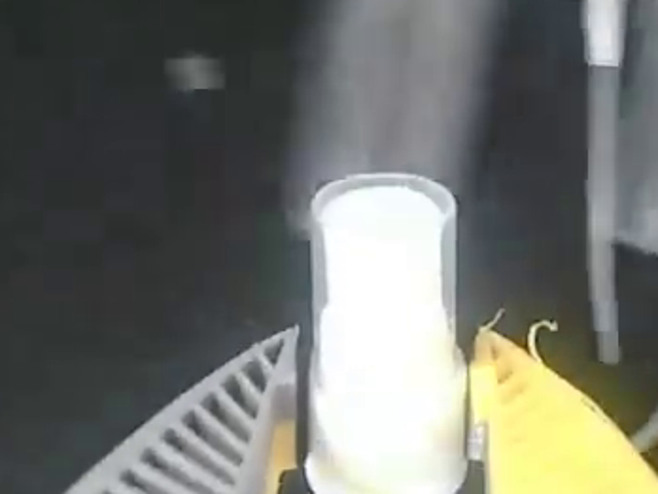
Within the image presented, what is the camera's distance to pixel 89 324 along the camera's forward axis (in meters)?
0.261

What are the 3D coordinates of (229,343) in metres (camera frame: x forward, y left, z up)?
(0.259, 0.029, -0.029)

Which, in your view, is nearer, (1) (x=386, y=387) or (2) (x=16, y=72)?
(1) (x=386, y=387)

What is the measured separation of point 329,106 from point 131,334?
9.0cm

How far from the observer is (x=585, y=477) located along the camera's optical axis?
98mm

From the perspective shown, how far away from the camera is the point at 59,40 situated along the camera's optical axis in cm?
23.6

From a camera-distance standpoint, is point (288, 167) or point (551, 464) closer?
point (551, 464)

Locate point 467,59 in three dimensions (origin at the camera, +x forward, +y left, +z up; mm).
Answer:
(226, -37, 50)

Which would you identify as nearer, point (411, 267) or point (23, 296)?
point (411, 267)

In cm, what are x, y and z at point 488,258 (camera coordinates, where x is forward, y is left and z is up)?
(24.3, -4.6, -0.3)

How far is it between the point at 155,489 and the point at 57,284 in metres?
0.173

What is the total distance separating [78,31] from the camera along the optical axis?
0.234 m

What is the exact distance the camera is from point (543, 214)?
0.238 m

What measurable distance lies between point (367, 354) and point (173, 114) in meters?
0.138

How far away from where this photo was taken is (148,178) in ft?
0.805

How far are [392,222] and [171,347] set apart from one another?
0.522 ft

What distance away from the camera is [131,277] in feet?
0.837

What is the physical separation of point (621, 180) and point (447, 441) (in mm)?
132

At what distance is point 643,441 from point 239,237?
0.446 feet

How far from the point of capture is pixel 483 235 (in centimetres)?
24.1

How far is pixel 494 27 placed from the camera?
0.224 meters
